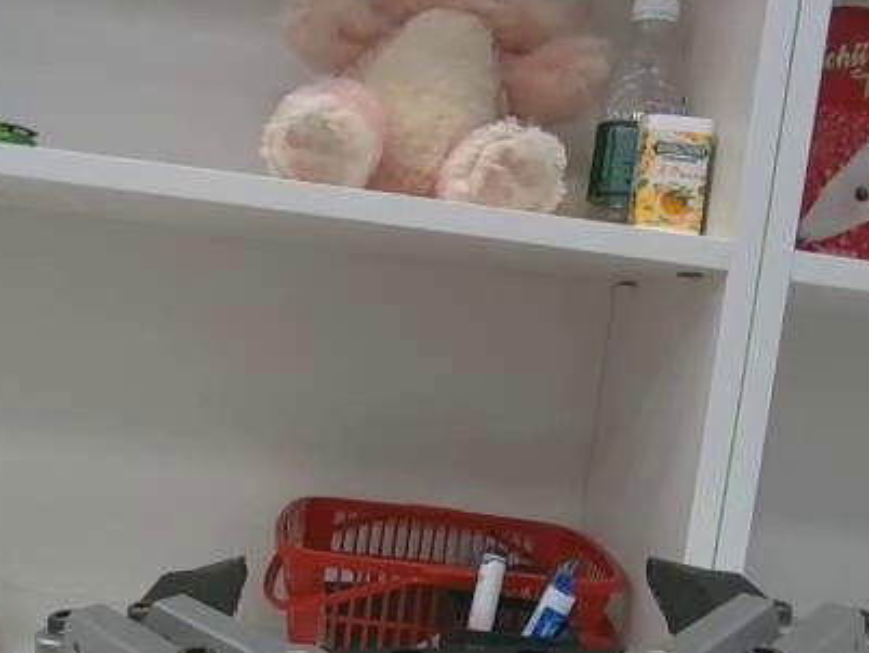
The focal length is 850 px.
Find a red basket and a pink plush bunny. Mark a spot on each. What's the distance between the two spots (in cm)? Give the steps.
Red basket: at (370, 569), depth ~ 55.2 cm
Pink plush bunny: at (457, 37), depth ~ 59.7 cm
Offset across the image ~ 37.1 cm
Depth offset = 59.7 - 55.2 = 4.5 cm
Total distance = sqrt(offset across the image**2 + depth offset**2) = sqrt(37.1**2 + 4.5**2) = 37.4 cm
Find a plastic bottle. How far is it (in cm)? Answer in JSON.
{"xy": [645, 87], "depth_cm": 59.0}
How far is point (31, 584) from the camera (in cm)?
73.5
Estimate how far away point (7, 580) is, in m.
0.734
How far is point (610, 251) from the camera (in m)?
0.492
